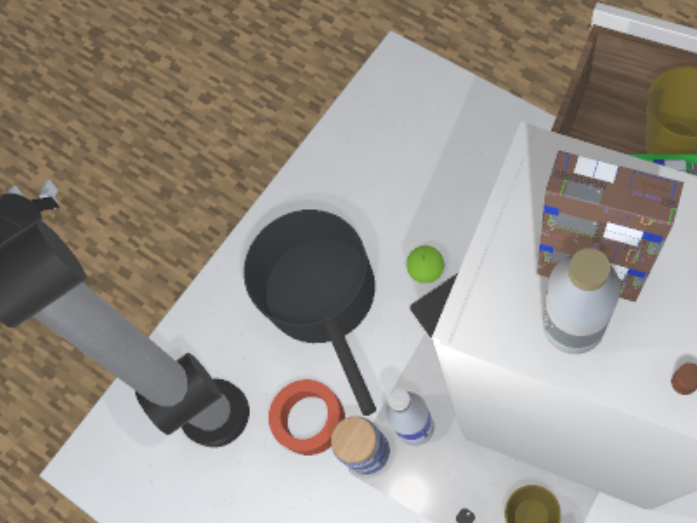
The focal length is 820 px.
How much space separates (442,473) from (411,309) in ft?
0.91

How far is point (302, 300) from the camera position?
56.61 inches

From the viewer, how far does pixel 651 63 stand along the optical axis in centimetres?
89.9

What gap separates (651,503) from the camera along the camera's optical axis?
3.720 feet

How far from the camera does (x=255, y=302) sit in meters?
1.35

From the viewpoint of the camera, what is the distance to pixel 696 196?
76.1 cm

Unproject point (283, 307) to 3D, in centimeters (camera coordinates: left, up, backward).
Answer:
(10.9, -7.9, -144.0)

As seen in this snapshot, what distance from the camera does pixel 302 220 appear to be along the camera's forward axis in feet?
4.61

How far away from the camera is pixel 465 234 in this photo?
4.696ft

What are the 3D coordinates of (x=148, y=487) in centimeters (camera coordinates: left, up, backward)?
(31.8, -36.5, -137.6)

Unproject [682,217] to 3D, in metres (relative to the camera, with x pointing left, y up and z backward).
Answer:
(-0.318, 0.042, -0.756)

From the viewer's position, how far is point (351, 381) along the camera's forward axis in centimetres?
123.8

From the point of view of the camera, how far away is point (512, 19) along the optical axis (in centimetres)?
255.9
